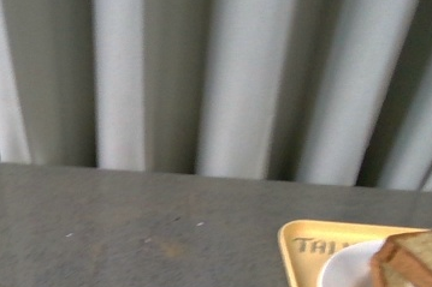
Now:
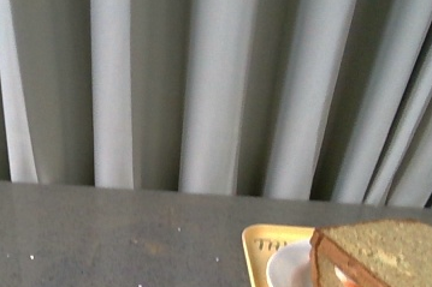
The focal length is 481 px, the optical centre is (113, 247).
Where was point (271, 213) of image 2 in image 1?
[310, 202]
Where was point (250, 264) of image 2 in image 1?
[293, 274]
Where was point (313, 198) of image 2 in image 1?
[359, 184]
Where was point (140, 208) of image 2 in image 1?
[152, 196]
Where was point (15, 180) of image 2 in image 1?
[3, 160]
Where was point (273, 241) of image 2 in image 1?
[318, 242]
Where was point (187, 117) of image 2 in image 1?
[210, 84]
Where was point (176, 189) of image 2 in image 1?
[194, 170]
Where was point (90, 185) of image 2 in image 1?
[93, 166]
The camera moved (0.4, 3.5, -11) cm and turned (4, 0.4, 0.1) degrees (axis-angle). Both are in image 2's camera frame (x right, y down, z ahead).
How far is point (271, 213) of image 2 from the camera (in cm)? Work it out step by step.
Same point in image 1: (310, 202)
Lens distortion: small
Without the rotation = (310, 202) rotated by (-4, -0.4, -0.1) degrees = (305, 235)
Shift in x = 305 − 271 = 34 px
Pixels from centre = 305 − 113 = 192 px
Depth = (focal length × move right − pixels from centre × move ahead) / shift = (481 × 0.4 − 192 × (-11)) / 34 = (192.4 − (-2112)) / 34 = 2304.4 / 34 = 67.8 cm
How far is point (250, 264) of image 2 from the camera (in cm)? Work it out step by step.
Same point in image 1: (293, 274)
Lens distortion: small
Without the rotation = (293, 274) rotated by (-4, -0.4, -0.1) degrees = (290, 307)
Shift in y = 307 − 264 = 43 px
Pixels from centre = 307 − 247 = 60 px
Depth = (focal length × move down − pixels from centre × move ahead) / shift = (481 × 3.5 − 60 × (-11)) / 43 = (1683.5 − (-660)) / 43 = 2343.5 / 43 = 54.5 cm
